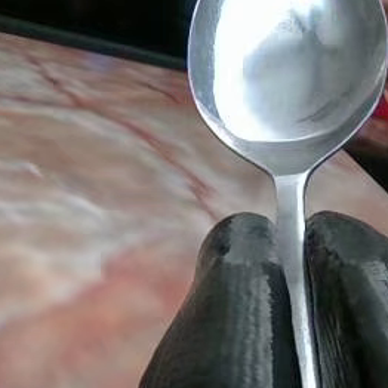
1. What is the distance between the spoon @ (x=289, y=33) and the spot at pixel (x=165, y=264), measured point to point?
~21.1 centimeters
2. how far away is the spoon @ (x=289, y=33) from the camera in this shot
~13.1 centimeters
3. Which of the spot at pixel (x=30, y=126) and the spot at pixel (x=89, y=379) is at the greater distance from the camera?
the spot at pixel (x=30, y=126)
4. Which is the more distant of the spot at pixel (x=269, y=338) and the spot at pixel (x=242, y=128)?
the spot at pixel (x=242, y=128)
